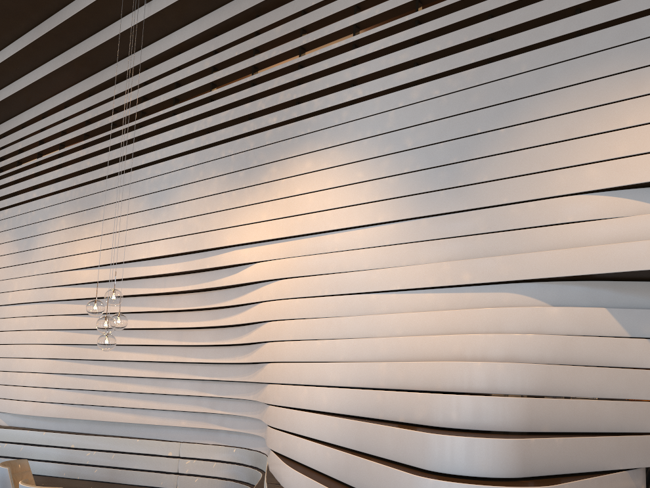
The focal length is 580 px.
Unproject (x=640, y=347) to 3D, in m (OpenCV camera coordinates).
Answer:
(1.82, 0.59, 3.32)

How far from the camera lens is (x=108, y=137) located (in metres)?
7.25

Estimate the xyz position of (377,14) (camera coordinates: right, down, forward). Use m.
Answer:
(0.44, -1.88, 5.04)

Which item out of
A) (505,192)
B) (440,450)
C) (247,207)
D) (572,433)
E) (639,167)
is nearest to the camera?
(440,450)

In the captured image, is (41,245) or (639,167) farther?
(41,245)

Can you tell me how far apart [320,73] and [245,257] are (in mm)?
1752

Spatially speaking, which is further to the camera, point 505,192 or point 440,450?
point 505,192

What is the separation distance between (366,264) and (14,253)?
5.82 metres

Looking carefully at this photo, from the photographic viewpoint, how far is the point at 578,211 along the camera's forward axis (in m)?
3.67

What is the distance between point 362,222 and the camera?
4604 millimetres

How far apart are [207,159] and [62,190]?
2770 millimetres

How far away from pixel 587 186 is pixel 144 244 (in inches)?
174

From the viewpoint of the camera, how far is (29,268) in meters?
7.64

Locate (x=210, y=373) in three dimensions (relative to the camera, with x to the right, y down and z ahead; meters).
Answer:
(-1.23, 1.38, 6.07)

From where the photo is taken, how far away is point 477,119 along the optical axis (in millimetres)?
4210

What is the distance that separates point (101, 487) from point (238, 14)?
526 centimetres

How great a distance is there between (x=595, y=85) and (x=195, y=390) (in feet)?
15.5

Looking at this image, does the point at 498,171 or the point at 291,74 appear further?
the point at 291,74

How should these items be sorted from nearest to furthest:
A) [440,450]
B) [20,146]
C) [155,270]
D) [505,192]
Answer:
[440,450] < [505,192] < [155,270] < [20,146]

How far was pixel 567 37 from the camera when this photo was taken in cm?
401

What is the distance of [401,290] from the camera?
4304 millimetres

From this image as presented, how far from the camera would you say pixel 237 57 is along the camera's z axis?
610 cm

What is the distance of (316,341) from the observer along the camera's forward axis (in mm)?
4479
